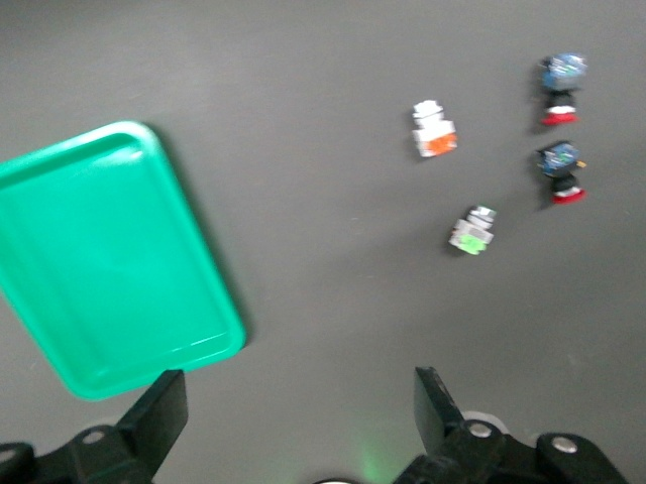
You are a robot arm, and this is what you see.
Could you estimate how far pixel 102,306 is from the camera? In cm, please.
54.1
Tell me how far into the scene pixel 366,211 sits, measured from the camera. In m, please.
0.521
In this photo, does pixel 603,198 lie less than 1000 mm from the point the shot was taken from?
yes
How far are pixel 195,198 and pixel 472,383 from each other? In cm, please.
49.8
